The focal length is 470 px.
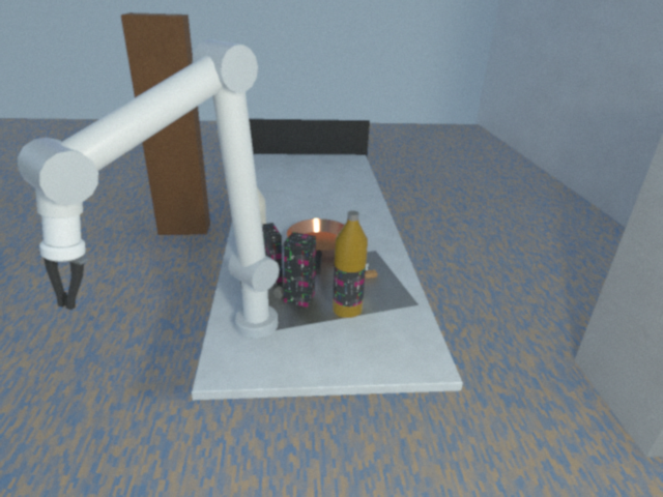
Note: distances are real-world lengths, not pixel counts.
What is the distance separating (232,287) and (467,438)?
1.11m

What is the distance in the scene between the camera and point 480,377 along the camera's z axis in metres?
2.13

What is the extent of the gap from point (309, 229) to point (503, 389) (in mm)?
1131

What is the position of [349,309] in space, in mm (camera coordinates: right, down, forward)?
(51, 171, 1327)

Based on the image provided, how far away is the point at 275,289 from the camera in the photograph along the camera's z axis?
4.597 feet

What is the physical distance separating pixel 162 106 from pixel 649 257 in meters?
1.78

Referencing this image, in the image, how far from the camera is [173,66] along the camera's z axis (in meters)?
2.66

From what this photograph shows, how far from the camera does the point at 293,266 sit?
4.344 feet

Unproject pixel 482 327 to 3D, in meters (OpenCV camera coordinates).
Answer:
(0.782, 0.411, 2.438)

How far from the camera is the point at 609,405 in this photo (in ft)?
6.54

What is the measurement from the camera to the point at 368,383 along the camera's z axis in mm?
1129

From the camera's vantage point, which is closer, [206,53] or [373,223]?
[206,53]

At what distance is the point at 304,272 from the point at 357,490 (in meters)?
0.85

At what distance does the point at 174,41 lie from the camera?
259.7cm

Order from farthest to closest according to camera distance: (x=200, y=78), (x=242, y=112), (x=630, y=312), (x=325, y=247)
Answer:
(x=630, y=312) > (x=325, y=247) > (x=242, y=112) > (x=200, y=78)

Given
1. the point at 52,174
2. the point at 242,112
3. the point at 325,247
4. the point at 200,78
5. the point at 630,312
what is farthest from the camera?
the point at 630,312

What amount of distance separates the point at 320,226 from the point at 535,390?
3.973 feet

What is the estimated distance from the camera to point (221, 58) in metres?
0.87

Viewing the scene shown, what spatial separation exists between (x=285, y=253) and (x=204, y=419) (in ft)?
3.13

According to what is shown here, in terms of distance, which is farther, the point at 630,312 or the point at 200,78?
the point at 630,312

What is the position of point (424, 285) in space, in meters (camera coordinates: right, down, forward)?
(0.545, 0.216, 2.762)

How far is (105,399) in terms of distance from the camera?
194.9cm
